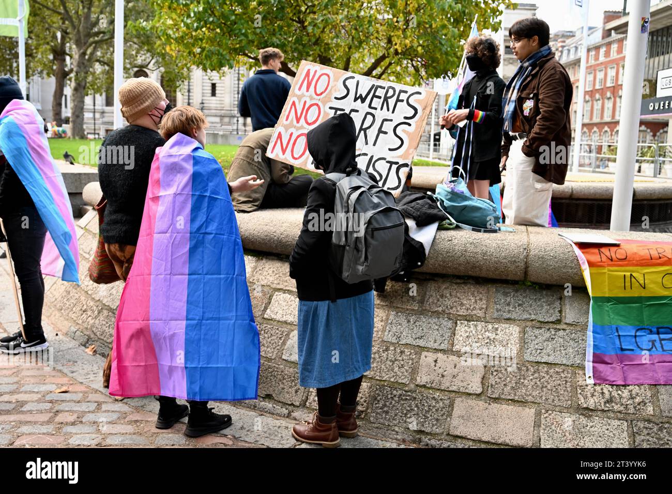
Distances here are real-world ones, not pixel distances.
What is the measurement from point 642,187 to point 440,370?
5368mm

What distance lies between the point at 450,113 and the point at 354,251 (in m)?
2.58

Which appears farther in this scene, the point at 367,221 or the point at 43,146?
the point at 43,146

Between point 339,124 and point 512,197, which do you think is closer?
point 339,124

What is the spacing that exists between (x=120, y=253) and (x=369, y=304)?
1.64 meters

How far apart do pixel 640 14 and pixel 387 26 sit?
7714mm

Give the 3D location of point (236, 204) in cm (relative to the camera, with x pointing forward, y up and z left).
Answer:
(566, 36, 83)

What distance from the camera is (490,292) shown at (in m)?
4.36

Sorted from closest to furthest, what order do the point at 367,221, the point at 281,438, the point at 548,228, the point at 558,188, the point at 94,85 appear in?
the point at 367,221
the point at 281,438
the point at 548,228
the point at 558,188
the point at 94,85

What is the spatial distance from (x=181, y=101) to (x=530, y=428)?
2833 inches

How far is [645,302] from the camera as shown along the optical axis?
13.5 feet

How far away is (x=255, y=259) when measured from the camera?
5188 millimetres

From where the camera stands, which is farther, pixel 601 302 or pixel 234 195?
pixel 234 195

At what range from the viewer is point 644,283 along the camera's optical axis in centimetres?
412

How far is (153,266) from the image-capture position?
13.0 feet

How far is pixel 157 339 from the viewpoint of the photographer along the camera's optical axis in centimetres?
395

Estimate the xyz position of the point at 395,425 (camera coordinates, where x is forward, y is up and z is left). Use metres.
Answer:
(4.11, -1.08, -0.36)

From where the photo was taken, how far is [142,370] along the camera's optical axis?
3982 mm

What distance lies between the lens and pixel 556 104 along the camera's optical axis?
504cm

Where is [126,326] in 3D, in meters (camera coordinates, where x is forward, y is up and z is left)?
(3.99, -0.47, 1.24)

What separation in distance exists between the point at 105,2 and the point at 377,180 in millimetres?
35391

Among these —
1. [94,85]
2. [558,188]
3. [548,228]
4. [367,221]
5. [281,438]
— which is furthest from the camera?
[94,85]

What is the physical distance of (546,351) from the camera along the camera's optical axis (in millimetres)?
4070
